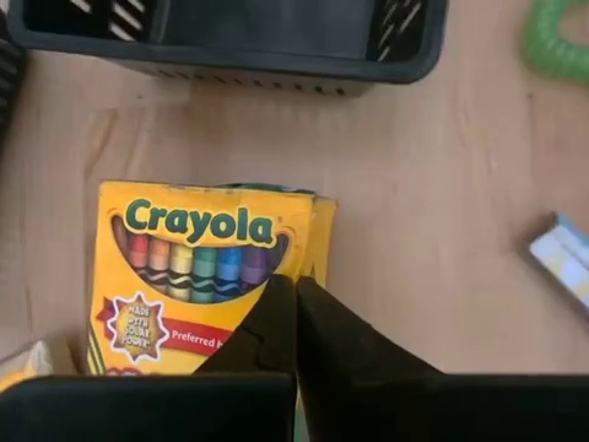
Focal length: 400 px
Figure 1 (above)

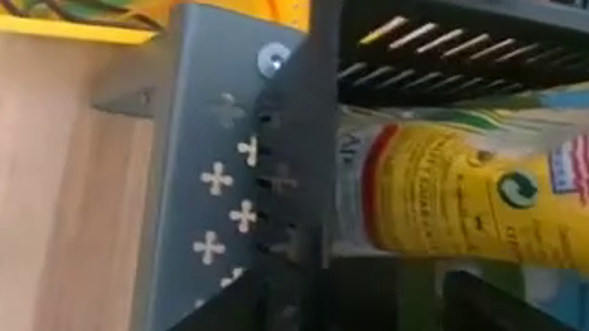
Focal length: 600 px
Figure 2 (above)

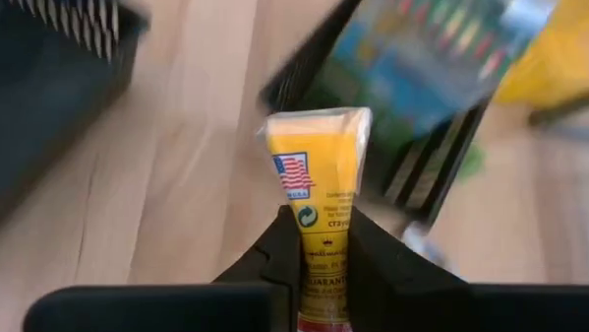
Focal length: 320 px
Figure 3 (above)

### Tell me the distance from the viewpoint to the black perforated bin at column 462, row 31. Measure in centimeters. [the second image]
~12.5 cm

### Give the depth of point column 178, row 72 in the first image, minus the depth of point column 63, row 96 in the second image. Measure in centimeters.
-11.6 cm

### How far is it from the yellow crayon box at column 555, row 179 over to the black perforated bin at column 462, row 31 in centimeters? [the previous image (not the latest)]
~3.8 cm

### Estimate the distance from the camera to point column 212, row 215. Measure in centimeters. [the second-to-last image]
~13.7 cm

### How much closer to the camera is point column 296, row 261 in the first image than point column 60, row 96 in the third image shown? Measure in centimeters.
7.3 cm

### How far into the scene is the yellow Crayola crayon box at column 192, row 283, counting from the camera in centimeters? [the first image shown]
~11.0 cm

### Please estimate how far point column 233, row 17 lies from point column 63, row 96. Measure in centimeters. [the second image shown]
~13.8 cm

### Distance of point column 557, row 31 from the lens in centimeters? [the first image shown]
~13.9 cm

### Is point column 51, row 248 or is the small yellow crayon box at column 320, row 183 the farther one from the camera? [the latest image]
Point column 51, row 248

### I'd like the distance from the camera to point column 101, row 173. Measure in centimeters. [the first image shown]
~15.4 cm

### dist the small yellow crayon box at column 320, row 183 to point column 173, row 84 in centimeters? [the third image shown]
~15.1 cm

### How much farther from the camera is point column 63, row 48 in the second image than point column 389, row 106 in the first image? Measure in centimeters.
10.6 cm

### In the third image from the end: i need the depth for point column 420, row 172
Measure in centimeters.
~14.3 cm

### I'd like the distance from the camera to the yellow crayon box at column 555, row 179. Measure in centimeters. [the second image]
~10.4 cm

